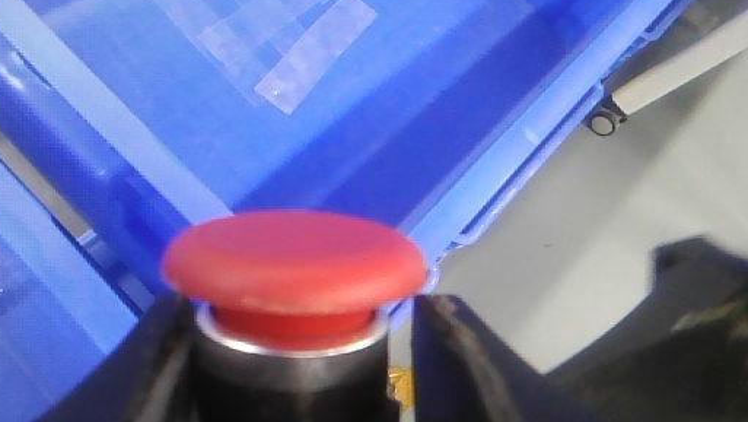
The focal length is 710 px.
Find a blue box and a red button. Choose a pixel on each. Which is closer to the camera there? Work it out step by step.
Blue box: pixel (206, 41), depth ≈ 49.6 cm
Red button: pixel (293, 279), depth ≈ 8.3 cm
Compare the depths: 8.3 < 49.6
Answer: red button
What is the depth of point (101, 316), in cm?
23.6
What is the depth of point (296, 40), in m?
0.52
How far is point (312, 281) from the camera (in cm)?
8.3
